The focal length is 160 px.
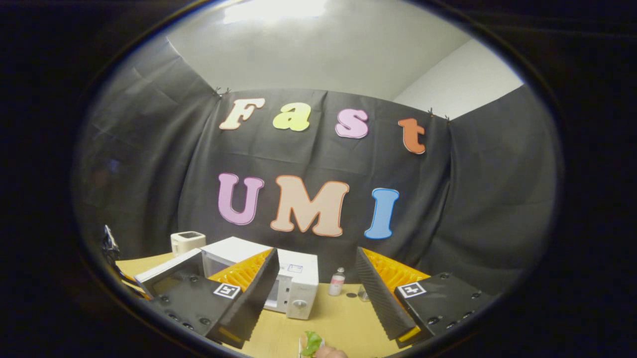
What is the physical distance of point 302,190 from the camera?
0.767m

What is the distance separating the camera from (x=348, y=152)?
32.08 inches

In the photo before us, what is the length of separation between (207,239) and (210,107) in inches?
39.70

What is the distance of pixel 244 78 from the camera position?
1.686 m

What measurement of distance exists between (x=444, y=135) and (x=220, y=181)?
1.463 m

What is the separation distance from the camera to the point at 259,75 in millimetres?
1650

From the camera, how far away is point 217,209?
74.2 centimetres

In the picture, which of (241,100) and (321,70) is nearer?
(241,100)

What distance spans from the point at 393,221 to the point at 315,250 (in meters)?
0.449

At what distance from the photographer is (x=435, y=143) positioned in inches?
31.36

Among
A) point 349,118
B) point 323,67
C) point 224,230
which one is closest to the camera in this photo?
point 224,230

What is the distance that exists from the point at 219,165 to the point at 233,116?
15.48 inches

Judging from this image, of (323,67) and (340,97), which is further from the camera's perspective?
(323,67)

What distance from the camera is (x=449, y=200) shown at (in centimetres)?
70.9

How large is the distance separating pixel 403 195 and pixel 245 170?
876 millimetres

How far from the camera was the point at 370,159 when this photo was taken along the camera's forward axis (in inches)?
31.87

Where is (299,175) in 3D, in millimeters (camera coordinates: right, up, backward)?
(-94, 40, -781)

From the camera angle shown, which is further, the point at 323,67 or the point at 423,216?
the point at 323,67

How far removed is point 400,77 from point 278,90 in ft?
5.257

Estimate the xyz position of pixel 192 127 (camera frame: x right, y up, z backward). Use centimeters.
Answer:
(-82.0, 40.4, -72.0)

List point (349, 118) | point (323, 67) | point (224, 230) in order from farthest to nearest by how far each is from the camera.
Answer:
1. point (323, 67)
2. point (349, 118)
3. point (224, 230)

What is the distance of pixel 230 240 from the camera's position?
57.8 cm

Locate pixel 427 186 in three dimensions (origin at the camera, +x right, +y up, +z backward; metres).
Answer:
(0.636, -0.026, -0.774)
